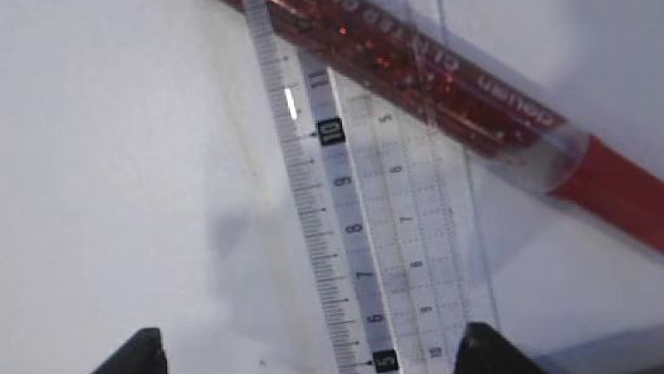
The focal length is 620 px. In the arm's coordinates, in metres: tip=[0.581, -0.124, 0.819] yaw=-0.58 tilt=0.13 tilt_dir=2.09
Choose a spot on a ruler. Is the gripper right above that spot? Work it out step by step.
Ruler: pixel (369, 251)
Where the gripper would land: (313, 313)
Offset right in the image ≈ 0.011 m
Offset up in the image ≈ 0.014 m
Image right, in the arm's axes = (cos(yaw), sin(yaw)) = (cos(-0.58), sin(-0.58)) = (0.836, -0.548)
Image up, in the arm's axes = (-sin(yaw), cos(yaw)) = (0.548, 0.836)
Move = offset right · image right + offset up · image up = 0.011 · (0.836, -0.548) + 0.014 · (0.548, 0.836) = (0.017, 0.006) m
Goal = tip + move = (0.581, -0.124) + (0.017, 0.006) = (0.598, -0.118) m
Distance to move = √(0.017² + 0.006²) = 0.018 m
Lined up (within 0.02 m)? 0.018 < 0.02, so yes
